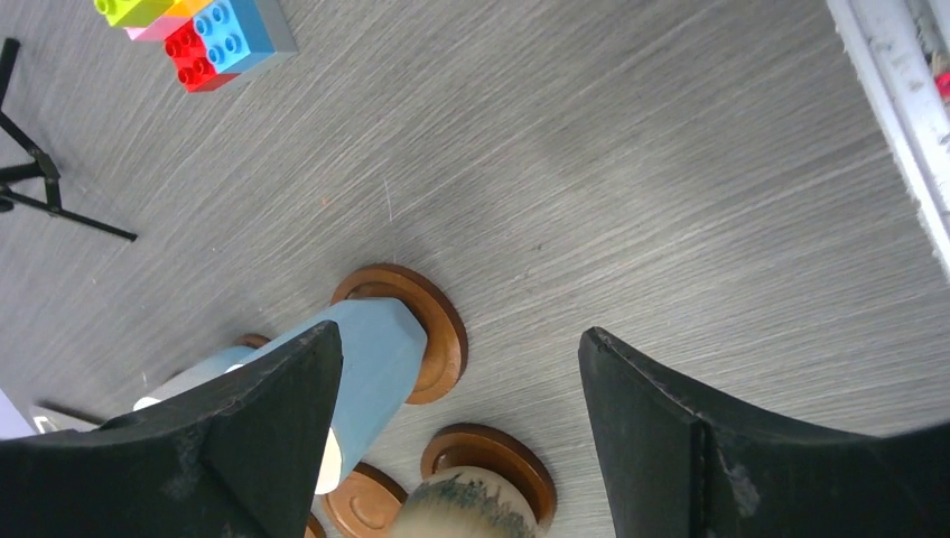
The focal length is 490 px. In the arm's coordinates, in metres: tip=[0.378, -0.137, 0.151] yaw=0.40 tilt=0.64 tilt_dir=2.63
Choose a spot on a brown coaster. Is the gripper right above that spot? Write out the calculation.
Brown coaster: pixel (466, 445)
Spot straight below the gripper: (569, 221)
Error right in the picture: about -0.063 m
Error up in the picture: about -0.177 m
Picture right, in the arm's axes = (cos(yaw), sin(yaw)) = (cos(0.40), sin(0.40)) = (0.921, 0.389)
Picture up, in the arm's axes = (-sin(yaw), cos(yaw)) = (-0.389, 0.921)
Move = error right * picture right + error up * picture up = -0.063 * (0.921, 0.389) + (-0.177) * (-0.389, 0.921) = (0.011, -0.188) m
Target = tip + move = (0.378, -0.137) + (0.011, -0.188) = (0.389, -0.325) m
Distance to move = sqrt(0.011^2 + (-0.188)^2) = 0.188 m
Lined up (within 0.02 m)? 0.188 >= 0.02, so no
